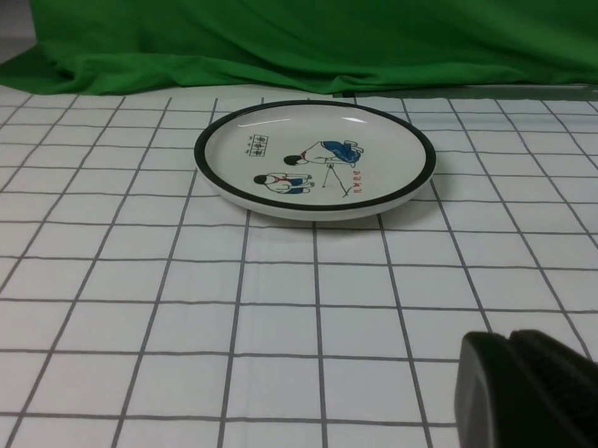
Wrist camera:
(1) the depth at the spot at pixel (191, 105)?
Solution: approx. 56.1 cm
(2) What is the distance between the camera and the spot at pixel (264, 353)?
Solution: approx. 29.5 cm
(3) Is the camera more than 48 cm away from the spot at pixel (491, 61)?
Solution: yes
(4) So which is further, the spot at pixel (219, 132) or the spot at pixel (331, 396)?
Solution: the spot at pixel (219, 132)
(5) What's the 3D distance the spot at pixel (191, 105) to the spot at pixel (15, 318)?
Solution: approx. 30.7 cm
(6) How far would I have to move to get from the spot at pixel (331, 396) to the spot at pixel (264, 353) in a straight line?
Solution: approx. 4.3 cm
(7) Length of the straight line joining the spot at pixel (219, 132) and the spot at pixel (179, 366)?
Solution: approx. 23.6 cm
(8) From the camera, how far is the spot at pixel (179, 366)?
Solution: approx. 28.7 cm
